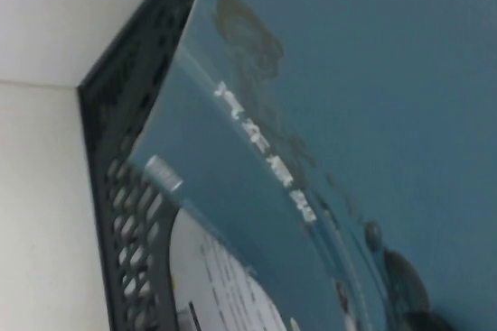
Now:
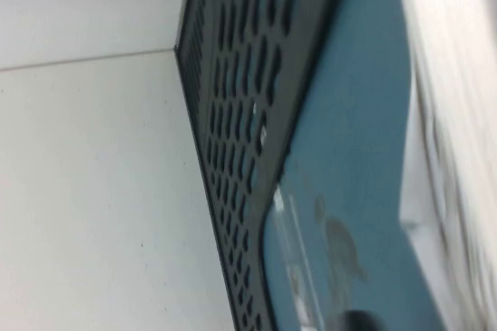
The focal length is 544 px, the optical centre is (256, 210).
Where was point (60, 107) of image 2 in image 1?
out of view
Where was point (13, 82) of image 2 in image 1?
out of view
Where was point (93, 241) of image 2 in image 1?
out of view
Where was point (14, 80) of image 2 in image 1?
out of view
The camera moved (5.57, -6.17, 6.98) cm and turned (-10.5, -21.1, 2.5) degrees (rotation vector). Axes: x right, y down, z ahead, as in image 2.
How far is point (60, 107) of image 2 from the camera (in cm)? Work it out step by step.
Same point in image 1: out of view, so can't triangulate
Estimated depth ≈ 37.9 cm
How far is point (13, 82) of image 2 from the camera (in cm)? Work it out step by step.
Same point in image 1: out of view, so can't triangulate
Estimated depth ≈ 37.0 cm
